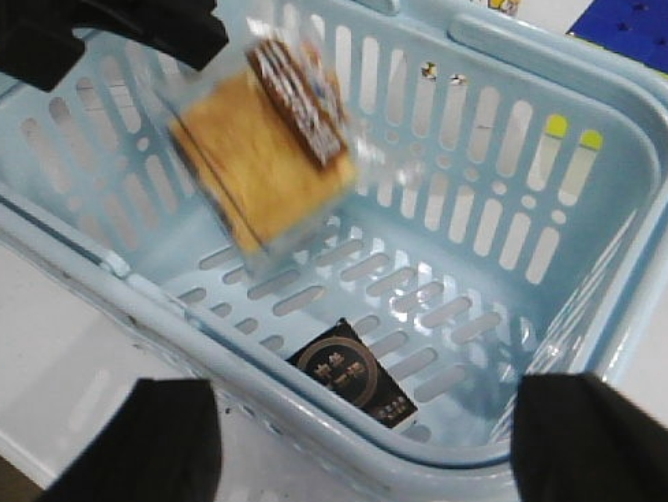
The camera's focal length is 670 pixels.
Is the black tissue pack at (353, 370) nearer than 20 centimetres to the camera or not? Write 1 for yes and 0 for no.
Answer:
0
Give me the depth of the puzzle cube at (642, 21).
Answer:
About 48.4 centimetres
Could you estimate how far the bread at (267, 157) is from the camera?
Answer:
About 36.8 centimetres
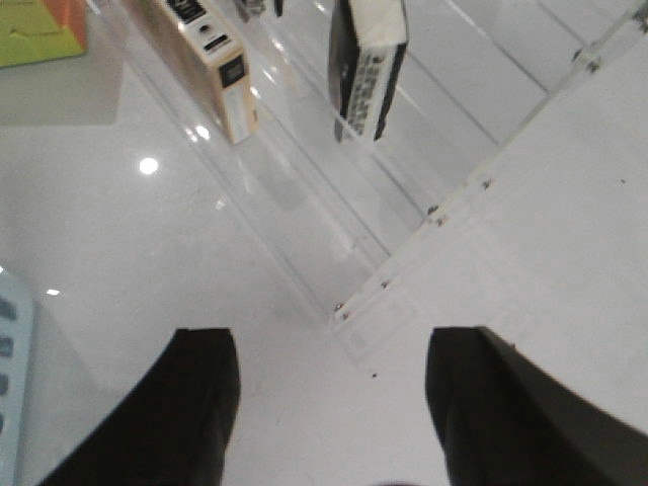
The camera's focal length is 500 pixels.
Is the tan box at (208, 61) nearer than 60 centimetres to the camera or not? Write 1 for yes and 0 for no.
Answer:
1
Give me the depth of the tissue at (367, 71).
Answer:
About 21.7 centimetres
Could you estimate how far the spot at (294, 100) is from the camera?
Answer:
About 36.9 centimetres
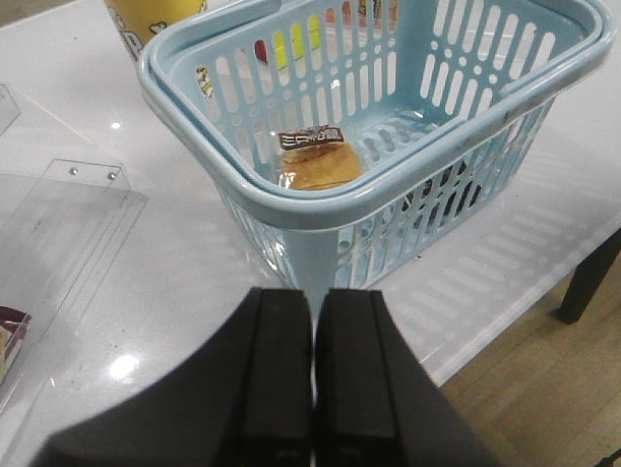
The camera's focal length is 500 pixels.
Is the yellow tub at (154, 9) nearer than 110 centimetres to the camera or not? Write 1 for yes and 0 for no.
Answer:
1
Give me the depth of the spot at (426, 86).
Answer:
About 56.2 centimetres
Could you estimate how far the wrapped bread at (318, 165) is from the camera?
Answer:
About 46.9 centimetres
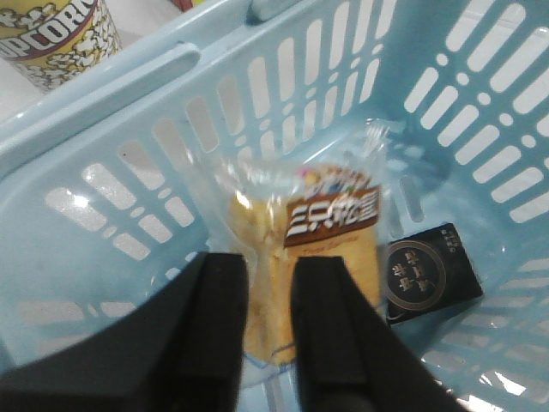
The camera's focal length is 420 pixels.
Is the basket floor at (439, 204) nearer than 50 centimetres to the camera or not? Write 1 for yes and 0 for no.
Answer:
1
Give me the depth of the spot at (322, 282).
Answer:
About 10.0 centimetres
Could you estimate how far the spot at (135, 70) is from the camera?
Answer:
About 17.3 centimetres
